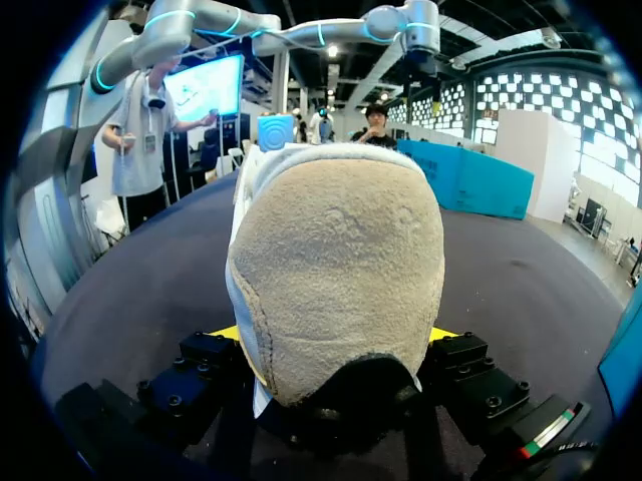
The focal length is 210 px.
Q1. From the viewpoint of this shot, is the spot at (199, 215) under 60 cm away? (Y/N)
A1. Y.

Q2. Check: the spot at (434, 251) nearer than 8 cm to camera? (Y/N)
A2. Y.

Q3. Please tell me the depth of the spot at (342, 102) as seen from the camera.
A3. 573.1 cm.

